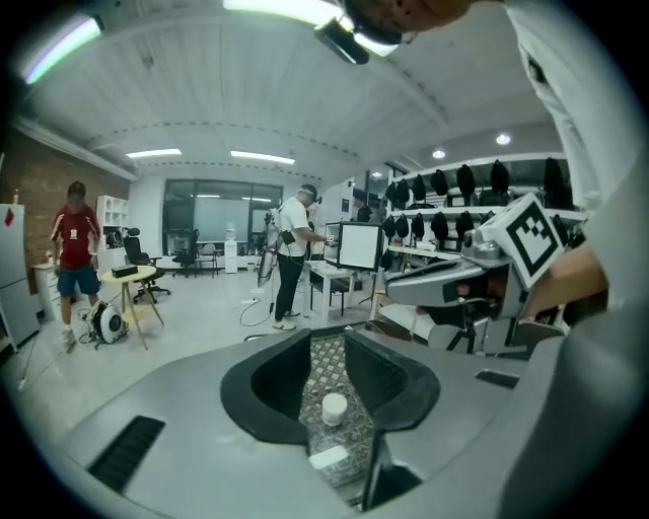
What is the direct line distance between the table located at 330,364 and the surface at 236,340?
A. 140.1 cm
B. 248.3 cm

A

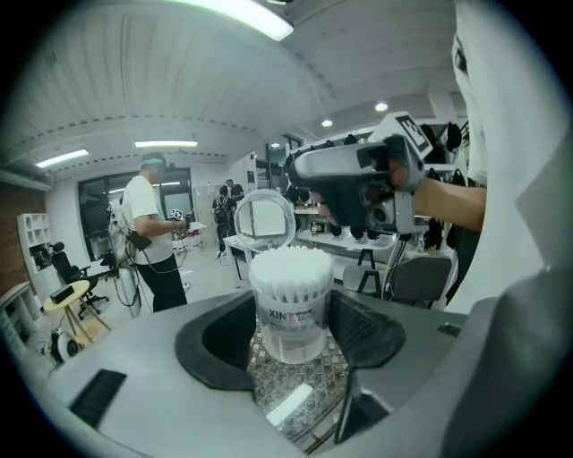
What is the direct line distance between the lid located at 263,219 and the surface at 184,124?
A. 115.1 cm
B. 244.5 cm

B

